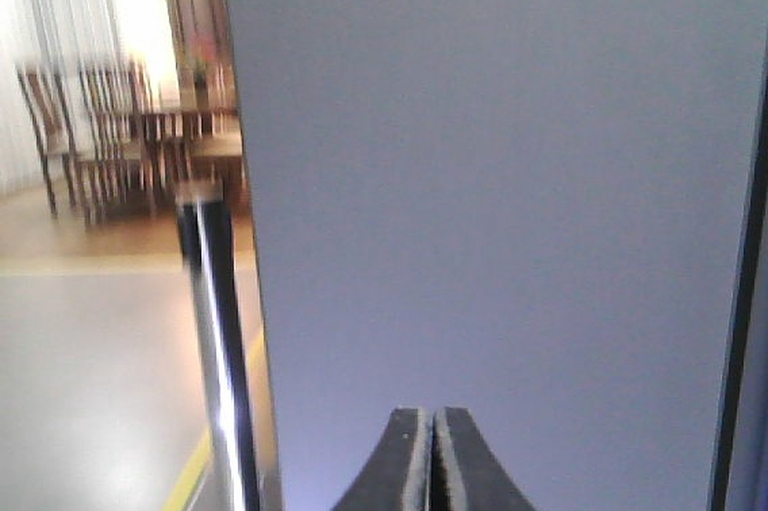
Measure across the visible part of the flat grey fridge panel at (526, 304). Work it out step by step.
True size: about 37.4 cm
Edge pixels: (264, 304), (730, 304)
Apparent size = 730 - 264 = 466 px
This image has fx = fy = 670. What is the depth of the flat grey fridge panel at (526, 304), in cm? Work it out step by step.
Distance from the camera = focal length * true size / apparent size = 670 * 37.4 / 466 = 53.8 cm
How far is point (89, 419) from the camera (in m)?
2.141
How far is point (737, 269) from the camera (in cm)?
53.2
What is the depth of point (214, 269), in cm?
88.4
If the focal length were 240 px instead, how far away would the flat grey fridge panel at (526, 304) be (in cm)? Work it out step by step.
Distance from the camera = focal length * true size / apparent size = 240 * 37.4 / 466 = 19.3 cm
